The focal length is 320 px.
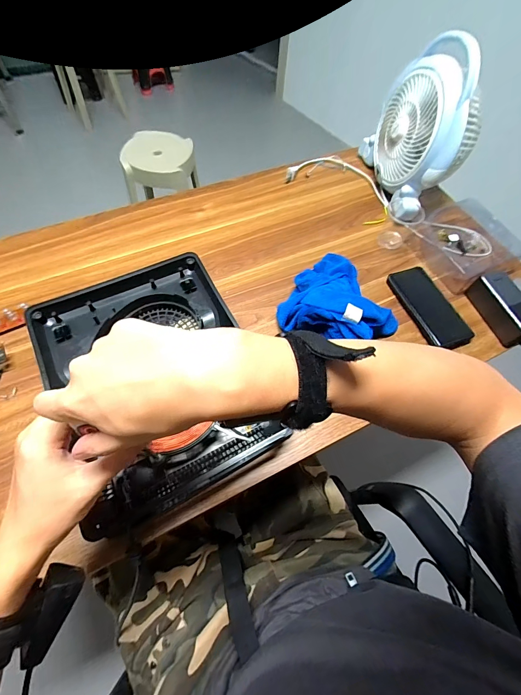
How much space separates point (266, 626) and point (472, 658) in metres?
0.318

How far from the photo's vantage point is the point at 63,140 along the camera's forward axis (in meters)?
2.120

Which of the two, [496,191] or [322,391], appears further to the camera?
[496,191]

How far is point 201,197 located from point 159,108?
6.856ft

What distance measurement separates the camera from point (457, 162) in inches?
25.55

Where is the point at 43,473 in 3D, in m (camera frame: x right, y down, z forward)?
(-0.167, 0.097, 0.249)

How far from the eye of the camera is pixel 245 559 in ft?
1.842

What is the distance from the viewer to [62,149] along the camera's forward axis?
2131 millimetres

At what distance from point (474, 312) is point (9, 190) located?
2683 mm

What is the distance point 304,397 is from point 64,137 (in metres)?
2.714

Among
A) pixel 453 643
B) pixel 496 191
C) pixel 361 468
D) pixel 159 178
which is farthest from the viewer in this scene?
pixel 159 178

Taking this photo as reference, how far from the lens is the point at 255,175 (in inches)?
30.06

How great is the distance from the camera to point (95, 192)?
7.283 ft

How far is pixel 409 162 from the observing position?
0.657 metres

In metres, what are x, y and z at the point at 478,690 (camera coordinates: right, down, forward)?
(0.138, 0.217, 0.205)

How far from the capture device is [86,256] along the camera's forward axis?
611mm

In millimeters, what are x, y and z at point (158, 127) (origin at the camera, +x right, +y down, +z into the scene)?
(-716, -1542, 2271)

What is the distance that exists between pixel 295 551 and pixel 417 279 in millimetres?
538

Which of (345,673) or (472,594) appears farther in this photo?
(472,594)

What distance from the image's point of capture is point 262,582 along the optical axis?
507 mm

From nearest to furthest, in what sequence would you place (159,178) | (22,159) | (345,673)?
(345,673) < (159,178) < (22,159)

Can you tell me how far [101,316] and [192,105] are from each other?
2.396m

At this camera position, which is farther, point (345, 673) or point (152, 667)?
point (152, 667)
